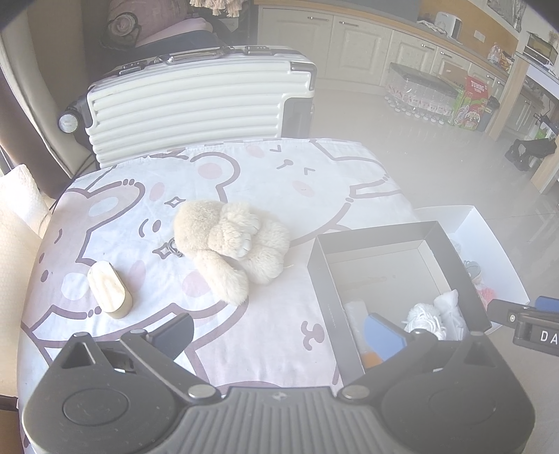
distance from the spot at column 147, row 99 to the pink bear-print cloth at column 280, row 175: 0.300 m
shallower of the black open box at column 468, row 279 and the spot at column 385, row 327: The spot at column 385, row 327
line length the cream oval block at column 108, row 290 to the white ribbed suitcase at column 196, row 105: 0.367 m
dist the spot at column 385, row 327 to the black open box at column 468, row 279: 0.264 m
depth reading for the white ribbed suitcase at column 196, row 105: 0.425 m
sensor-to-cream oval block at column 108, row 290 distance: 0.292 m
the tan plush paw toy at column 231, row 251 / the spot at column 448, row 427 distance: 0.274 m
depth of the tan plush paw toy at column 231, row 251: 0.295 m
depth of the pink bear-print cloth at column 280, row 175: 0.464 m
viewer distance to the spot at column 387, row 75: 1.123 m
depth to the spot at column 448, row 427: 0.041 m
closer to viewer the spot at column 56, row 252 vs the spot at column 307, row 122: The spot at column 56, row 252
